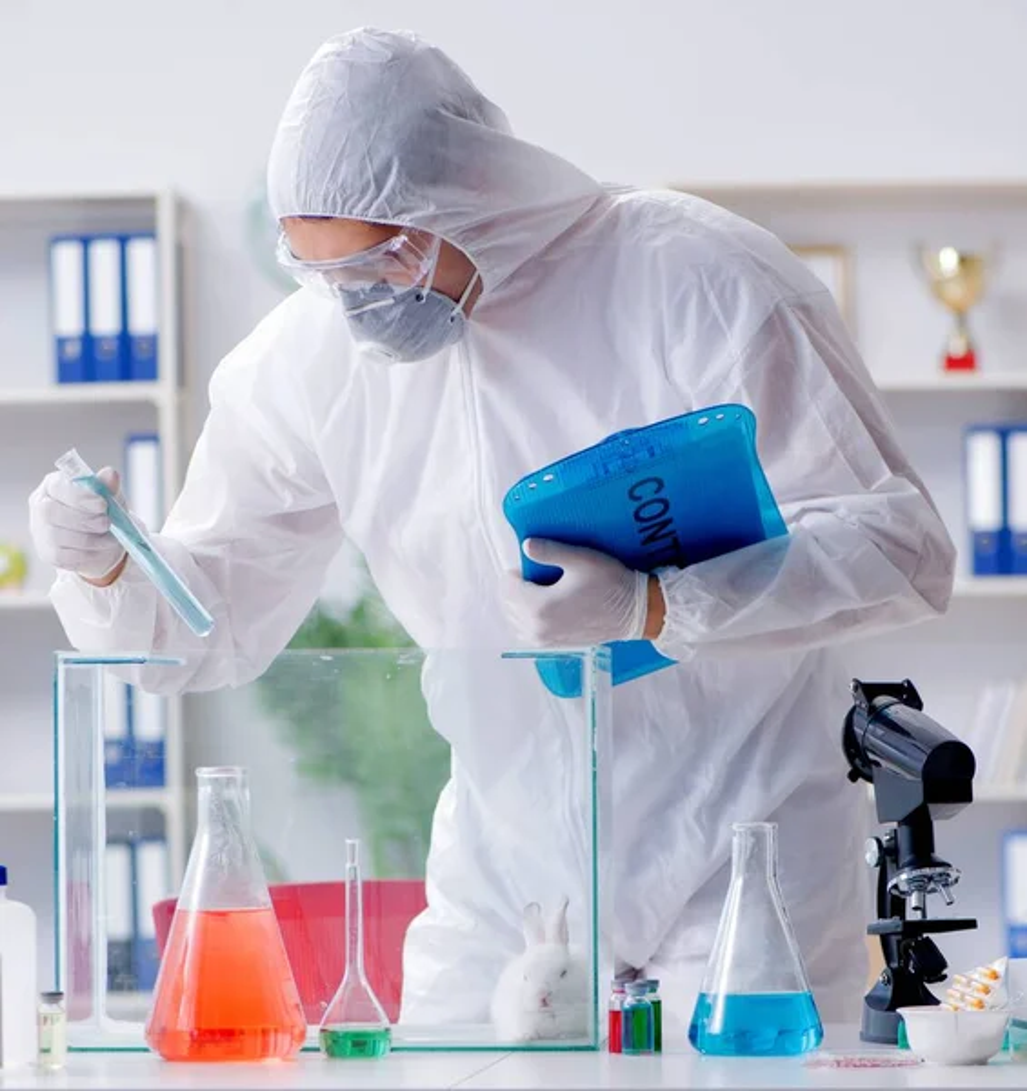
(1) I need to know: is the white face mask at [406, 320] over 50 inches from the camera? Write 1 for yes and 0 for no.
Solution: 1
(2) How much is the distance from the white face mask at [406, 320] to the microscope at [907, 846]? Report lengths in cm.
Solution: 63.5 centimeters
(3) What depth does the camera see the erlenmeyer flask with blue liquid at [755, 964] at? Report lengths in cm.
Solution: 179.7 centimeters
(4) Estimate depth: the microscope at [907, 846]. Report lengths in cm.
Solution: 183.2 centimeters
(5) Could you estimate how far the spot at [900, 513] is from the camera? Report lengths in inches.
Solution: 81.9 inches
